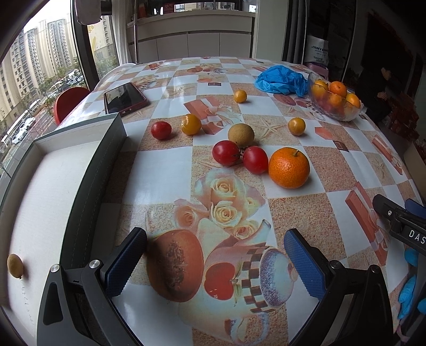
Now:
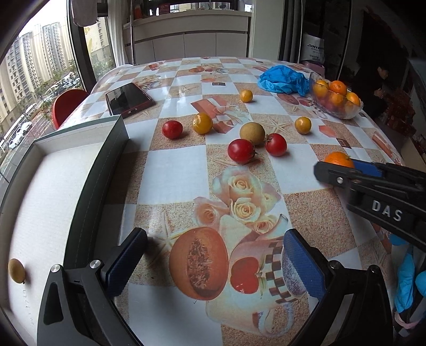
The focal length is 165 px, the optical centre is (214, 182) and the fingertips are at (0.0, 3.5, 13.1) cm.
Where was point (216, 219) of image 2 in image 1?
[195, 222]
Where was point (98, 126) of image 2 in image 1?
[96, 124]
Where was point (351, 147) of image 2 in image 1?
[348, 150]
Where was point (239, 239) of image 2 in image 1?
[216, 244]
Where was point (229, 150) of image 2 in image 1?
[214, 152]
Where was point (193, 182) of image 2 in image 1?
[176, 184]
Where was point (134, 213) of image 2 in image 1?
[118, 212]
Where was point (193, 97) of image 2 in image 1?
[187, 97]
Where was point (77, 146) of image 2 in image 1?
[76, 144]
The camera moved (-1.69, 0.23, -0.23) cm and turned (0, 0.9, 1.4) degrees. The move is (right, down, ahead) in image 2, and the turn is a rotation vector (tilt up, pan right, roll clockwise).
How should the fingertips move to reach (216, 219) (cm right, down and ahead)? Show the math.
In image 1: (195, 222)
Lens distortion: small
With the camera's turn undone = (195, 222) rotated by (0, -0.9, -1.4) degrees = (193, 223)
Disparity in x = 193 − 216 = -23 px
Pixels from centre = 193 − 214 = -21 px
Depth = (focal length × move right − pixels from centre × move ahead) / disparity = (165 × (-1.69) − (-21) × (-0.23)) / (-23) = (-278.85 − 4.83) / (-23) = -283.68 / (-23) = 12.3 cm
Right of the camera = (x − centre x) × depth / focal length = (216 − 214) × 12.3 / 165 = 0.1 cm
Down from the camera = (y − centre y) × depth / focal length = (219 − 182) × 12.3 / 165 = 2.8 cm
Offset = (right, down, depth) − fingertips = (0.1, 2.8, 12.3) − (0.0, 3.5, 13.1) = (0.1, -0.7, -0.8) cm
Between the fingers? yes
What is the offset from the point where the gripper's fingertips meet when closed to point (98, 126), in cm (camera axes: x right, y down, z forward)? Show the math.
In image 1: (96, 124)
Lens distortion: too large to triangulate
Depth by eye ≈ 15.7 cm
Right of the camera ≈ -14.4 cm
Down from the camera ≈ -6.8 cm
Offset = (right, down, depth) − fingertips = (-14.4, -6.8, 15.7) − (0.0, 3.5, 13.1) = (-14.4, -10.3, 2.6) cm
Between the fingers? no
